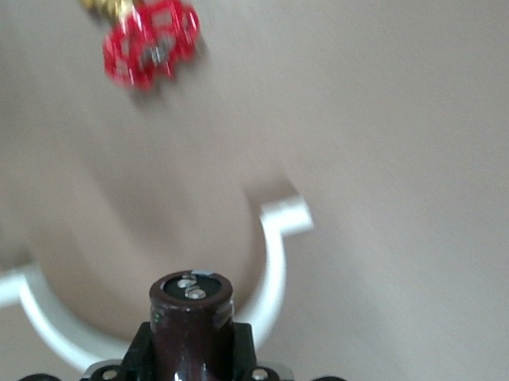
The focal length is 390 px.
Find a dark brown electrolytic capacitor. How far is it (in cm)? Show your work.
Location: (192, 306)
Endpoints: (155, 360), (232, 357)
Span in pixels = sqrt((232 - 155)^2 + (360 - 357)^2) = 77 px
Physical span: about 2.7 cm
Distance = focal length * physical span / span in pixels = 390 * 2.7 / 77 = 13.7 cm
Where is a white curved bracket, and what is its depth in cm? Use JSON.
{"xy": [78, 342], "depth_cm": 24.9}
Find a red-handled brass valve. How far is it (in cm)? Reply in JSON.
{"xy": [154, 33], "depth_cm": 17.3}
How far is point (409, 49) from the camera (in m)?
0.205
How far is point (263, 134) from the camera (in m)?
0.222
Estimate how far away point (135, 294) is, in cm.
25.5
